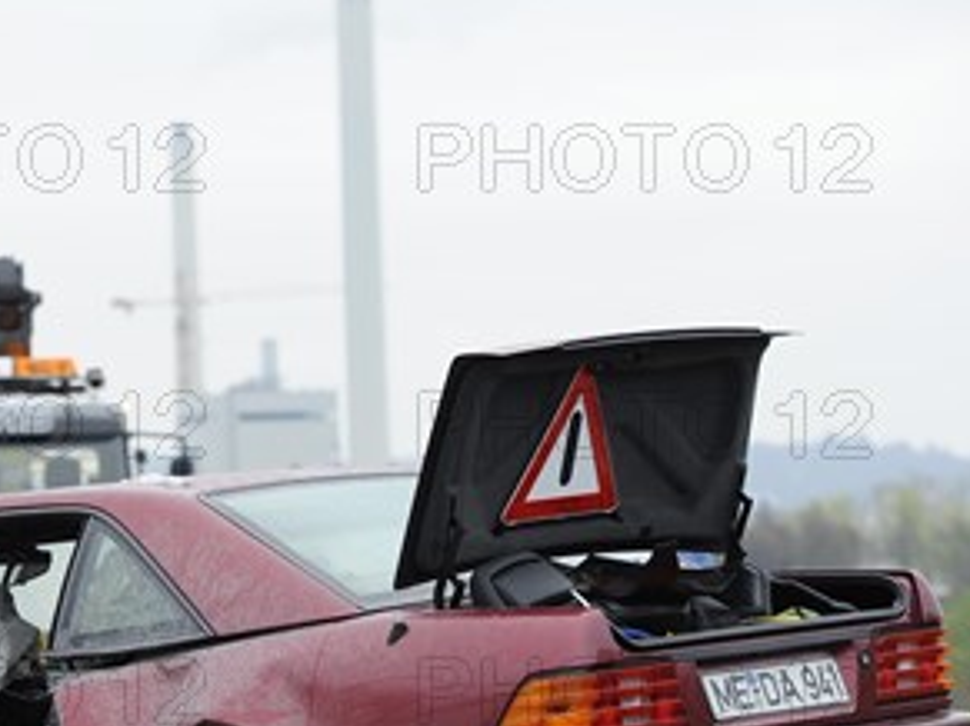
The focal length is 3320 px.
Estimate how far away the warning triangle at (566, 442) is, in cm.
798.0
